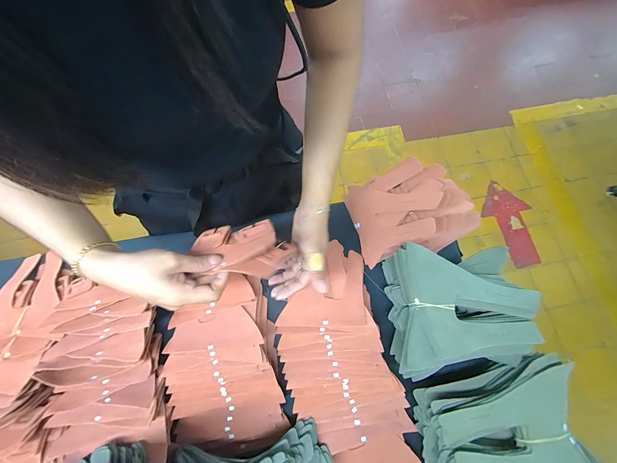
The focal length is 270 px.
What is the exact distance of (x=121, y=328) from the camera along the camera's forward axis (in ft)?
1.38

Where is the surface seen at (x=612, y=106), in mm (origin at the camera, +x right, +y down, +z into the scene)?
(1720, -706, 1516)

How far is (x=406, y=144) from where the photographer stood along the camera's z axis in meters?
1.49

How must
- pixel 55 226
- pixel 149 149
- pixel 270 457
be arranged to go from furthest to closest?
pixel 270 457
pixel 55 226
pixel 149 149

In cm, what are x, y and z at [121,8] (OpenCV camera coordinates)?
(-10.6, -12.7, 15.3)

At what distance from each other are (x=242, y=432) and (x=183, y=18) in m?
0.53

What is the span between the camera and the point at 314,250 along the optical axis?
1.141ft

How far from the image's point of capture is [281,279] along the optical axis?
417 mm

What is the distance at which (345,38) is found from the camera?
1.014 feet

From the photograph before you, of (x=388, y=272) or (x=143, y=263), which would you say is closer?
(x=143, y=263)

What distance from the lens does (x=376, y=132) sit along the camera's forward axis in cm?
150.6

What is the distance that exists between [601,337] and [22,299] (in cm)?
200.7

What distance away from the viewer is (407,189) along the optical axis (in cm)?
49.3

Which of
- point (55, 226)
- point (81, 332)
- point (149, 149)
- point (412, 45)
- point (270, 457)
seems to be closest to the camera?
point (149, 149)

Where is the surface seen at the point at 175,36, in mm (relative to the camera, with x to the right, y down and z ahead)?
(-83, -122, 168)

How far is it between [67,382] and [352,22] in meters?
0.62

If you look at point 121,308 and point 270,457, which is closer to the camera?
point 270,457

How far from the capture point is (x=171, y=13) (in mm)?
158

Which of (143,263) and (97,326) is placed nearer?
(143,263)

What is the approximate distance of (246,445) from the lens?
43.1cm

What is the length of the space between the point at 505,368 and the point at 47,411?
2.230 ft

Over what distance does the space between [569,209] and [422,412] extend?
5.013 ft

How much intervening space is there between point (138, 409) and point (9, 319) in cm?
27.8
